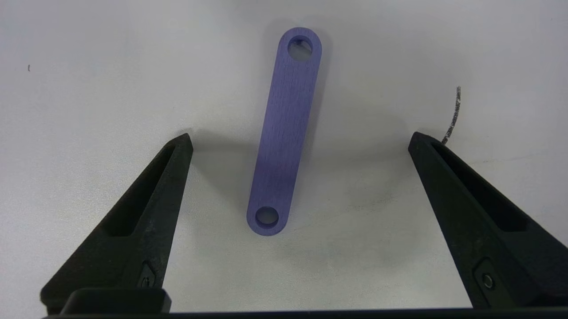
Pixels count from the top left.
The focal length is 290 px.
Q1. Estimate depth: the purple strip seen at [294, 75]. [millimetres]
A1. ~117 millimetres.

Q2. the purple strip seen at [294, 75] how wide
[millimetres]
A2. ~18 millimetres.

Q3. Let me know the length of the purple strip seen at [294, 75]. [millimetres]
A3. ~88 millimetres.

